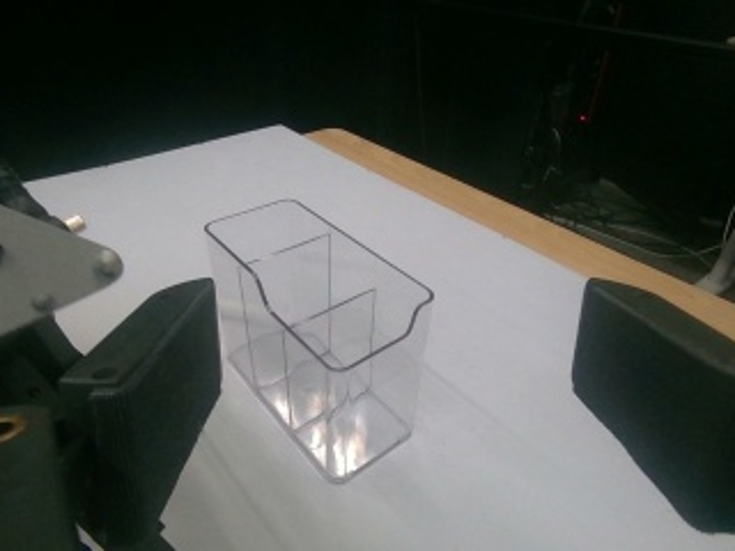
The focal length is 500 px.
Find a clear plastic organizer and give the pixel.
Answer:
(318, 334)

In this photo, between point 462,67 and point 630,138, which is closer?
point 462,67

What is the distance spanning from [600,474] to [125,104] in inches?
38.34

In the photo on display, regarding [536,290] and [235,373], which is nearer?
[235,373]

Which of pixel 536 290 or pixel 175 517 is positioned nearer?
pixel 175 517

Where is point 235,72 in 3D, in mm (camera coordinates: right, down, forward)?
(-295, -454, 1097)

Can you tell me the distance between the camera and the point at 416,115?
1648 millimetres

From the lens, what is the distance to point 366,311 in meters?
0.274

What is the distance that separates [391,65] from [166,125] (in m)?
0.745

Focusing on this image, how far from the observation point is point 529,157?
1.896 metres

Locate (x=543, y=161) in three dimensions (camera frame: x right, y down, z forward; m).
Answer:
(0.692, -0.449, 2.000)

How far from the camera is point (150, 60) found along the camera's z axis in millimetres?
936

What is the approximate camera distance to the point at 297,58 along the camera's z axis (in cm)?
122.3

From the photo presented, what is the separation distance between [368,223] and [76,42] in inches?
27.07

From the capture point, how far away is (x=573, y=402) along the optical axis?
319 millimetres

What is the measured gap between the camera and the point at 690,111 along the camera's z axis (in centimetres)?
167.5

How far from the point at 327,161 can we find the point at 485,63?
45.24 inches

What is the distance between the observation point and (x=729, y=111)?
1556 millimetres
